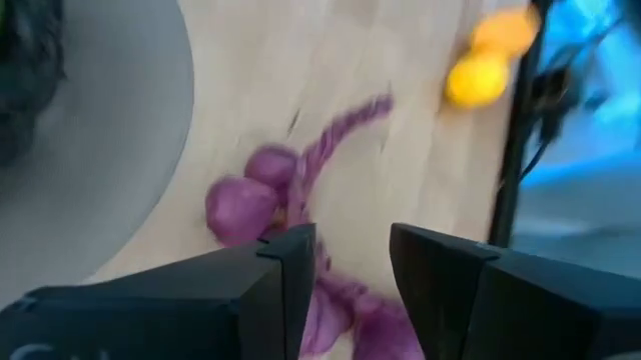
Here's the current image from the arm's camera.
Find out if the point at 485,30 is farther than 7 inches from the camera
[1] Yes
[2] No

1

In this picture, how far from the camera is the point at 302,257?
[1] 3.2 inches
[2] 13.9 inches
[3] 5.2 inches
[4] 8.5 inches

1

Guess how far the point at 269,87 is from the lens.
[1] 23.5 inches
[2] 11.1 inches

2

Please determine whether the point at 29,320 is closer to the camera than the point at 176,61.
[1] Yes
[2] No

1

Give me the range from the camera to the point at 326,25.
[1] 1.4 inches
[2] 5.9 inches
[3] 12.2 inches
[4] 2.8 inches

3

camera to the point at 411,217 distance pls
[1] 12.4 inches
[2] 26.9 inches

1

